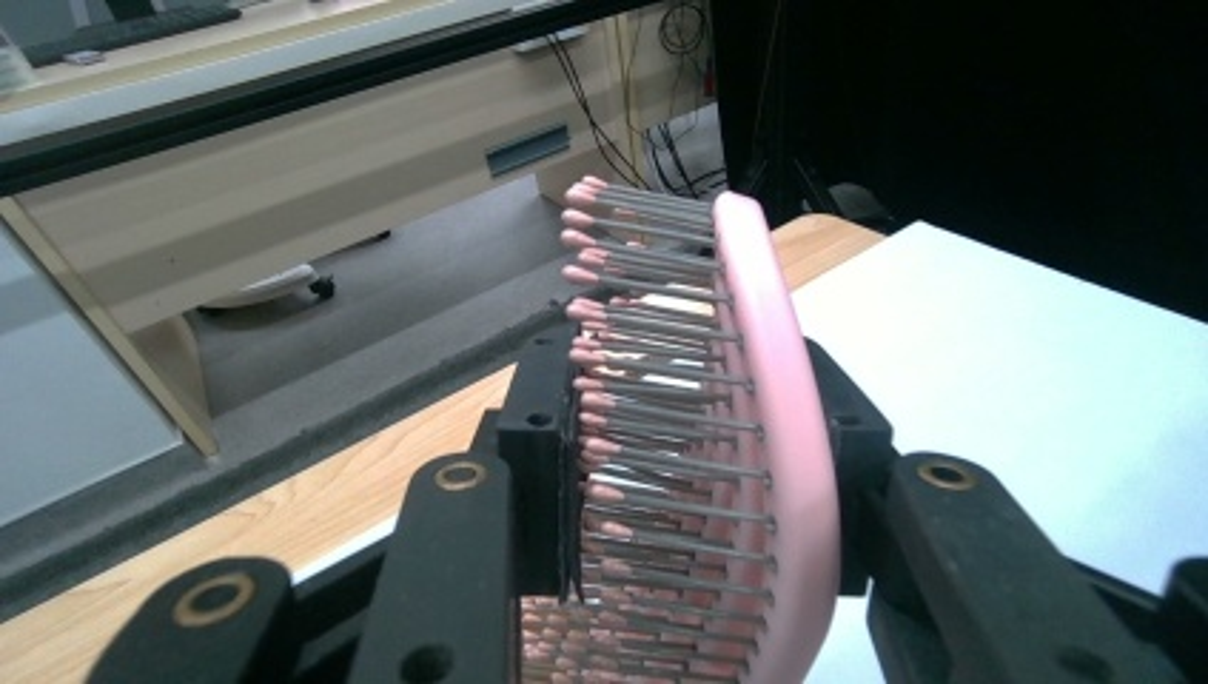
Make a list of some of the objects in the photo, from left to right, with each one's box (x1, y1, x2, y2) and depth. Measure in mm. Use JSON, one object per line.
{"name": "beige office desk", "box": [0, 217, 880, 684], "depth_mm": 371}
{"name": "beige office desk", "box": [0, 0, 695, 453], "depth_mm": 1105}
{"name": "black cable", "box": [658, 0, 707, 57], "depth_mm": 1502}
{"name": "white paper sheet", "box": [795, 225, 1208, 684], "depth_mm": 325}

